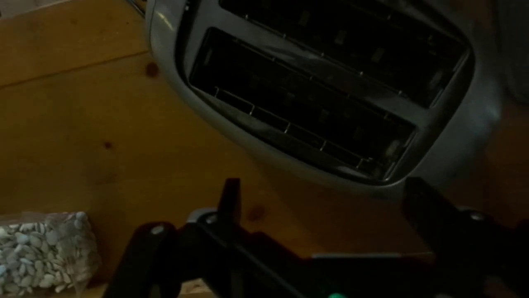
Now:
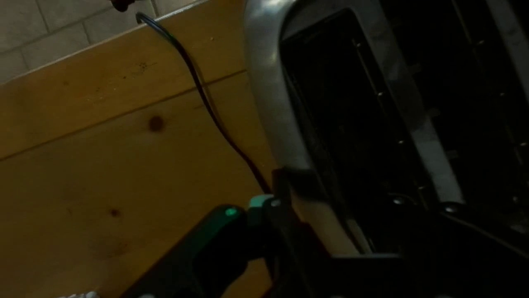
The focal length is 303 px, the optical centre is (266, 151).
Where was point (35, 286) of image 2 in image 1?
[33, 201]
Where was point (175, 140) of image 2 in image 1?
[167, 87]
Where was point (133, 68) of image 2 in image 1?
[136, 16]
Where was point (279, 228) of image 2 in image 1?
on the gripper
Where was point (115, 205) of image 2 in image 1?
[109, 139]
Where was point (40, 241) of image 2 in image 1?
[39, 162]
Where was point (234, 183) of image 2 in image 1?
[215, 132]
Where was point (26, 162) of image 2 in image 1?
[32, 90]
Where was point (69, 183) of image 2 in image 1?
[69, 114]
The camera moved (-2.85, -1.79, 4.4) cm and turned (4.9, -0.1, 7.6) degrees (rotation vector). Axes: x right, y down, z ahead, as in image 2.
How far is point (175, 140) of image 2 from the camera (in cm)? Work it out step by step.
Match in image 1: (167, 87)
Lens distortion: small
Without the rotation = (167, 87) rotated by (-4.9, 0.1, -7.6) degrees = (163, 127)
Shift in y = 127 - 140 = -13 px
Pixels from centre = 127 - 151 = -24 px
Depth = (focal length × move down - pixels from centre × move ahead) / shift = (303 × (-1.79) - (-24) × 4.4) / (-13) = (-542.37 - (-105.6)) / (-13) = -436.77 / (-13) = 33.6 cm
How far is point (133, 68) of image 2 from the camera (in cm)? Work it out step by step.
Match in image 1: (136, 16)
Lens distortion: small
Without the rotation = (136, 16) rotated by (-4.9, 0.1, -7.6) degrees = (126, 63)
Shift in x = 126 - 133 = -7 px, too small to triangulate
Depth by eye ≈ 33.7 cm
